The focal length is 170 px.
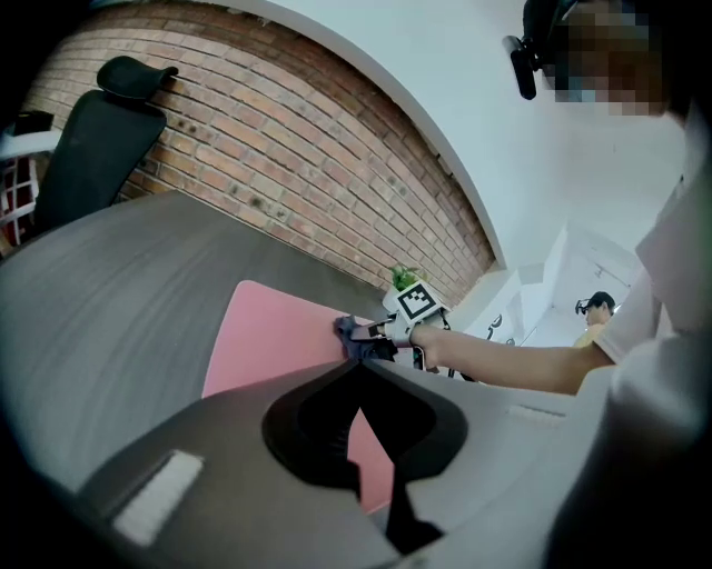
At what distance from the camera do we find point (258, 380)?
181 millimetres

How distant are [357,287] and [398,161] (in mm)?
559

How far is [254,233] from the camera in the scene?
51.1 centimetres

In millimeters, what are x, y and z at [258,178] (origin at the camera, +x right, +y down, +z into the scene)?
(-342, -353, 473)

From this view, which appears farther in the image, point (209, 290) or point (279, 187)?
point (279, 187)

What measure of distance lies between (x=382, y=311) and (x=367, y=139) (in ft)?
2.201

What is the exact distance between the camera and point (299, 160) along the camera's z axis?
489 millimetres

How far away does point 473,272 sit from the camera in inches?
45.66

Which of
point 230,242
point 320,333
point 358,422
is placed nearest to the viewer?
point 358,422

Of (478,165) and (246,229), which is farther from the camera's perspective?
(478,165)

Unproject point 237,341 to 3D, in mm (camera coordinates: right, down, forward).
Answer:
(-175, 88, 204)

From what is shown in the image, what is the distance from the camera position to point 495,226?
2.541ft

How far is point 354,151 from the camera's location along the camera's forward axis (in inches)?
20.74

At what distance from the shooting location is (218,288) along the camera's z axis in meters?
0.252

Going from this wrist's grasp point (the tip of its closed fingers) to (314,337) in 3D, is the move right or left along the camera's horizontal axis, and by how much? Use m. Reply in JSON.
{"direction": "left", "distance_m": 0.096}

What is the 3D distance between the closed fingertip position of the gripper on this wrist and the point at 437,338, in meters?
0.194

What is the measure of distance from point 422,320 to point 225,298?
34.4 cm

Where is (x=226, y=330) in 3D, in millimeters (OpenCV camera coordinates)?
(-194, 73, 204)

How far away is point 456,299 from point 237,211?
1.506m

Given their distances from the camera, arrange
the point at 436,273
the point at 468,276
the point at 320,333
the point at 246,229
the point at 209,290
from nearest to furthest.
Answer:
the point at 209,290 < the point at 320,333 < the point at 246,229 < the point at 436,273 < the point at 468,276

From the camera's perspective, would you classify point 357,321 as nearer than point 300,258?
Yes

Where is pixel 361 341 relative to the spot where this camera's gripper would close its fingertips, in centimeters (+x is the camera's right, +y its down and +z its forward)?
(-0.3, 7.0, 21.6)

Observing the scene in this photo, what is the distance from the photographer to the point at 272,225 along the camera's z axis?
1.866 ft

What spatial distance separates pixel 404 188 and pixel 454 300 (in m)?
1.005

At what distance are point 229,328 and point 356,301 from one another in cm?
42.6

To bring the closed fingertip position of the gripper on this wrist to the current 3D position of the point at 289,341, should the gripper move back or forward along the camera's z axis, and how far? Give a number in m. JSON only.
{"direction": "forward", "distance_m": 0.161}

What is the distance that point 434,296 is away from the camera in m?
0.270
